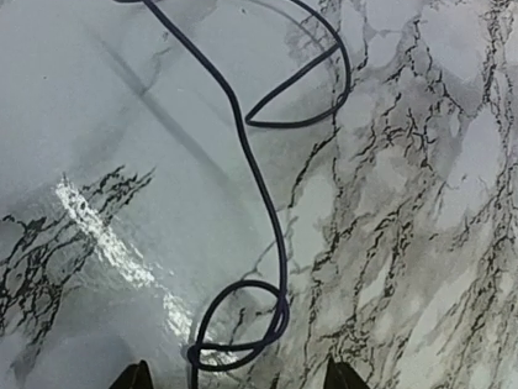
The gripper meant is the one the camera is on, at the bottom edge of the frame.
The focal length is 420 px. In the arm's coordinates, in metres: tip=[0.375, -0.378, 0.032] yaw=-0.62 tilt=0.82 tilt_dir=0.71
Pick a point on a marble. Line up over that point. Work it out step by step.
Marble: at (47, 208)
Going straight down, the gripper lands at: (221, 373)
Error right in the image ~ -0.054 m
Error up in the image ~ 0.048 m
Image right, in the arm's axes = (cos(yaw), sin(yaw)) = (cos(-0.62), sin(-0.62)) = (0.814, -0.581)
Image up, in the arm's axes = (-sin(yaw), cos(yaw)) = (0.581, 0.814)
Move = error right * image right + error up * image up = -0.054 * (0.814, -0.581) + 0.048 * (0.581, 0.814) = (-0.016, 0.070) m
New position = tip + move = (0.375, -0.378) + (-0.016, 0.070) = (0.359, -0.308) m
Distance to move = sqrt((-0.016)**2 + 0.070**2) = 0.072 m
Lined up to begin with (within 0.02 m)? 0.072 >= 0.02, so no
